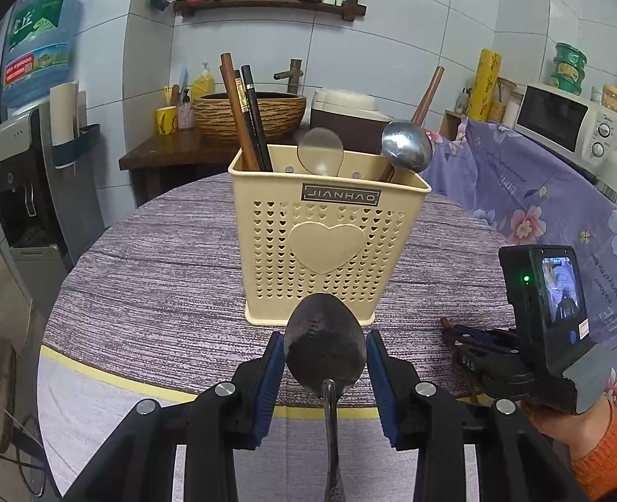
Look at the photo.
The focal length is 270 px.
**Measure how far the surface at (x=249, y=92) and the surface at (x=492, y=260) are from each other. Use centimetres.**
44.2cm.

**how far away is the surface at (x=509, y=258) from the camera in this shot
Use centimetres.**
14.2cm.

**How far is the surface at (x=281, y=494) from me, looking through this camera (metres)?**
0.133m.

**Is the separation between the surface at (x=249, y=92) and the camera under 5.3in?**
No.

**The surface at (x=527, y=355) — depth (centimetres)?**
11.7cm.

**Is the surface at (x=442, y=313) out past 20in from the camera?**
No.

